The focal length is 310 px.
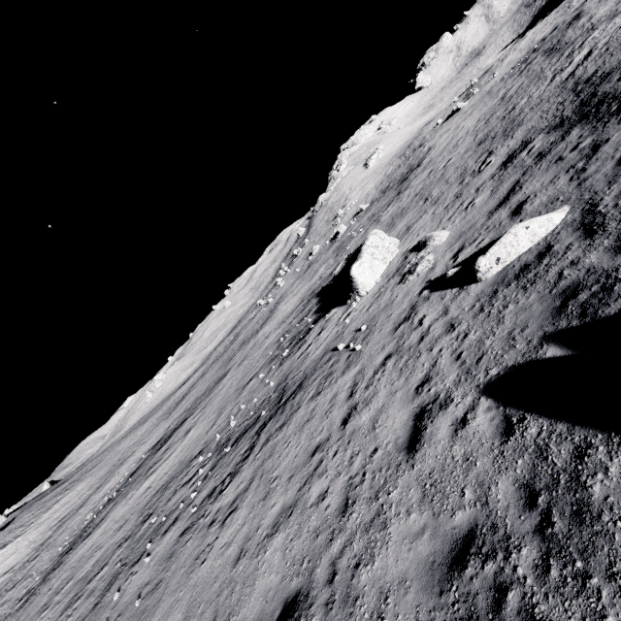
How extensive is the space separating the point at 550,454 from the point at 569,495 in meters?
0.67

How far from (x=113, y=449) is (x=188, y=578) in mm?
64831

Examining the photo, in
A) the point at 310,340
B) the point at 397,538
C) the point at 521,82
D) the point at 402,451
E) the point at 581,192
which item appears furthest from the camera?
the point at 521,82

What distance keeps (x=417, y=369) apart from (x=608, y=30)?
29378 mm

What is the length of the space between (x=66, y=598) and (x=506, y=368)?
25.6m

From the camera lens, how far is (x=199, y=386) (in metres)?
45.9

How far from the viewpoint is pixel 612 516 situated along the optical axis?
150 inches

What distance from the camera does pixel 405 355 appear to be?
1038 centimetres

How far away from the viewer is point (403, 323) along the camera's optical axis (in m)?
12.2

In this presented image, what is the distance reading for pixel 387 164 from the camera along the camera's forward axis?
7744cm

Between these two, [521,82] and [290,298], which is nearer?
[521,82]

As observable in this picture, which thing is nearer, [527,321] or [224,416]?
[527,321]

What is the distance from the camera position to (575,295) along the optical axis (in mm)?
6824

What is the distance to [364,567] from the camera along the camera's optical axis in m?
5.86

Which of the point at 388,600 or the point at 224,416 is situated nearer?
the point at 388,600

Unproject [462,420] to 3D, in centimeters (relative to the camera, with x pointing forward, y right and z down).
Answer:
(670, 328, 238)

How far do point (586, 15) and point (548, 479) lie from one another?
46.9 meters

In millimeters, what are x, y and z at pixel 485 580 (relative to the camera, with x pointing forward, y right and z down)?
(4340, 2448, 3777)

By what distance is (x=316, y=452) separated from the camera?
32.8ft

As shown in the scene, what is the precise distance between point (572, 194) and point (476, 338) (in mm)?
6054

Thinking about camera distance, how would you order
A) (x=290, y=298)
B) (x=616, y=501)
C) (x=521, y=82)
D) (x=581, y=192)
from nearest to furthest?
(x=616, y=501) → (x=581, y=192) → (x=521, y=82) → (x=290, y=298)

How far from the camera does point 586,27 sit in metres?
26.9

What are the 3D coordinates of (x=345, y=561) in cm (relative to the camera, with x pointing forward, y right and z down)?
(625, 71, 505)
